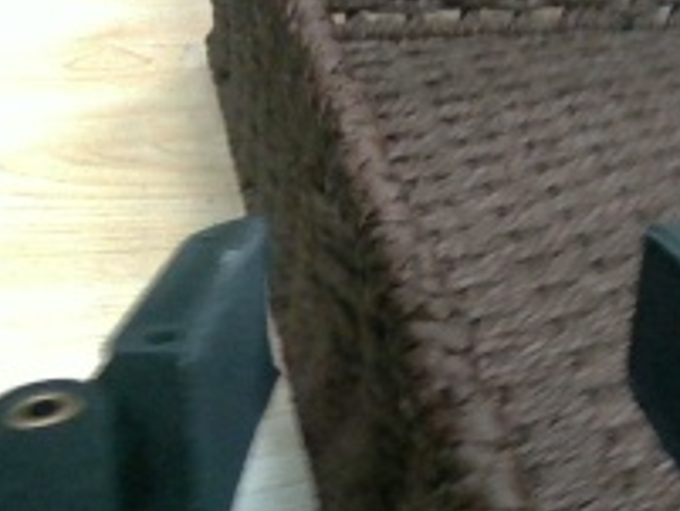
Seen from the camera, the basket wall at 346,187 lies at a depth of 112 mm.
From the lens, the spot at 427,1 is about 297 mm away.
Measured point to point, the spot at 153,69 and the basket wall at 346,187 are 202 mm apart.
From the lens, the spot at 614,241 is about 244 mm away.
